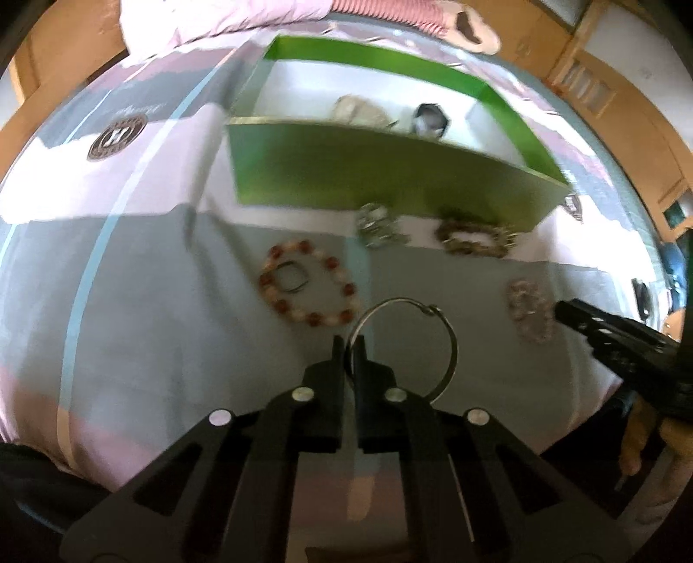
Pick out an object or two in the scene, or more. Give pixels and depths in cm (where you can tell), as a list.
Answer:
- red-and-white bead bracelet (310, 318)
- green box (368, 173): 15.4 cm
- thin metal bangle (450, 341)

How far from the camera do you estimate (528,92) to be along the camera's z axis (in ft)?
1.817

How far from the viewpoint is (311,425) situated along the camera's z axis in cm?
6.6

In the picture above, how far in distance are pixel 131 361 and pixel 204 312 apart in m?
0.058

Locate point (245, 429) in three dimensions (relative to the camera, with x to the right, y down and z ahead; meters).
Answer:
(-0.029, 0.045, 0.064)

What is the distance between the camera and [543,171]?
7.72 inches

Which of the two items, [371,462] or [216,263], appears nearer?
[371,462]

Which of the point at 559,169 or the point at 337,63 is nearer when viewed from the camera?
the point at 559,169

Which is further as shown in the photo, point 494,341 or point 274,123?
point 494,341

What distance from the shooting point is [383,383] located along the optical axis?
0.086 metres

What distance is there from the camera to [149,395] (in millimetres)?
107

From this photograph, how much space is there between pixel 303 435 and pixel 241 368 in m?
0.079

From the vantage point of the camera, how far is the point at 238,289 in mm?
145

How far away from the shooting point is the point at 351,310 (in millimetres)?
157

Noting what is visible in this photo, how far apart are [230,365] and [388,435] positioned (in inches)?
3.80

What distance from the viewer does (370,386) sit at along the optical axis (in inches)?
3.34

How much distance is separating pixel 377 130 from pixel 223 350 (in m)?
0.144

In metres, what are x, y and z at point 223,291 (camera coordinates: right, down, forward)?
(-0.071, 0.010, 0.142)
